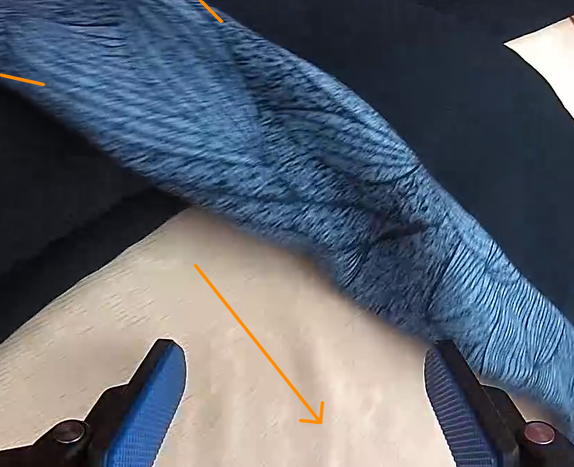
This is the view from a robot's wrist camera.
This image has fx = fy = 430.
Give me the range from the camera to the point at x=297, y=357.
roughly 5.4 in
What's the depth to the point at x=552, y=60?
roughly 8.6 in
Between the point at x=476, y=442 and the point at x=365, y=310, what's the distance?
roughly 3.0 in
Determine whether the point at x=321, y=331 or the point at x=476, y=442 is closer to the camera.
the point at x=476, y=442
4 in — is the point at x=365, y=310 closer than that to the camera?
no
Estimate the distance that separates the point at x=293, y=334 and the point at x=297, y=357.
roughly 0.3 in
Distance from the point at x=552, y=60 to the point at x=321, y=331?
roughly 8.8 in
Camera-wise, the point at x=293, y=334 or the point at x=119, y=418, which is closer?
the point at x=119, y=418
